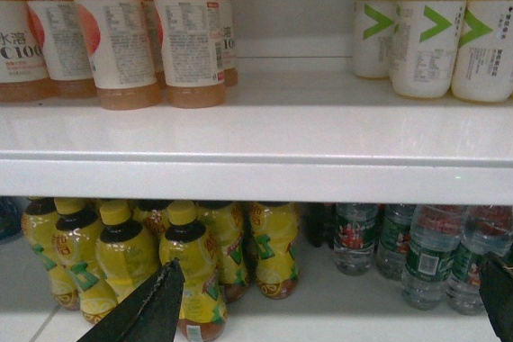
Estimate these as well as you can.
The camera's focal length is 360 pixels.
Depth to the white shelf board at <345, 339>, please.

49.4 centimetres

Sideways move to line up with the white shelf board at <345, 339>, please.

6.1 centimetres to the right

